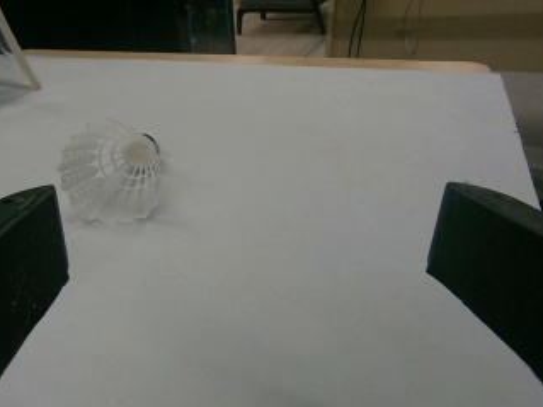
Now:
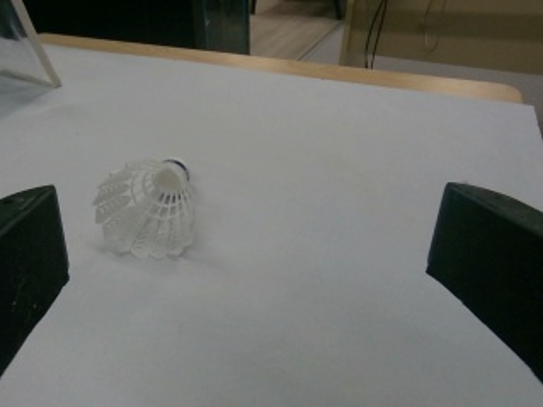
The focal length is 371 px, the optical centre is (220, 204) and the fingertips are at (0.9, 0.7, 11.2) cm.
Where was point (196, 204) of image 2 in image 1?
[165, 174]
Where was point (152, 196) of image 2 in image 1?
[122, 170]
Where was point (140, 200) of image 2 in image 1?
[109, 172]
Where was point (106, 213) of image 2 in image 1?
[72, 182]
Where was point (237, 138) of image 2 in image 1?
[211, 118]
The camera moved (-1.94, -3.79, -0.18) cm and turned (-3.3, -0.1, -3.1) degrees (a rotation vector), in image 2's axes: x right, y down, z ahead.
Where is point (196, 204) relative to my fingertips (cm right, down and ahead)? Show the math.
In image 1: (165, 174)
Lens distortion: small
With the camera's turn undone = (165, 174) rotated by (3.3, 0.1, 3.1) degrees = (168, 149)
Parallax in y = 149 − 204 = -55 px
Pixels from centre = 149 − 204 = -55 px
Depth = (focal length × move down − pixels from centre × move ahead) / parallax = (371 × (-3.79) − (-55) × (-0.18)) / (-55) = (-1406.09 − 9.9) / (-55) = -1415.99 / (-55) = 25.7 cm
Right of the camera = (x − centre x) × depth / focal length = (196 − 220) × 25.7 / 371 = -1.7 cm
Down from the camera = (y − centre y) × depth / focal length = (204 − 204) × 25.7 / 371 = 0.0 cm
Offset = (right, down, depth) − fingertips = (-1.7, 0.0, 25.7) − (0.9, 0.7, 11.2) = (-2.6, -0.7, 14.5) cm
Is that point where the fingertips would close? no
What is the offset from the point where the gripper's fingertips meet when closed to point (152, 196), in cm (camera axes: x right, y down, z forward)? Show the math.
In image 1: (122, 170)
Lens distortion: small
With the camera's turn undone = (122, 170) rotated by (3.3, 0.1, 3.1) degrees = (125, 143)
Parallax in y = 143 − 196 = -53 px
Pixels from centre = 143 − 204 = -61 px
Depth = (focal length × move down − pixels from centre × move ahead) / parallax = (371 × (-3.79) − (-61) × (-0.18)) / (-53) = (-1406.09 − 10.98) / (-53) = -1417.07 / (-53) = 26.7 cm
Right of the camera = (x − centre x) × depth / focal length = (152 − 220) × 26.7 / 371 = -4.9 cm
Down from the camera = (y − centre y) × depth / focal length = (196 − 204) × 26.7 / 371 = -0.6 cm
Offset = (right, down, depth) − fingertips = (-4.9, -0.6, 26.7) − (0.9, 0.7, 11.2) = (-5.8, -1.3, 15.5) cm
Is that point where the fingertips would close? no
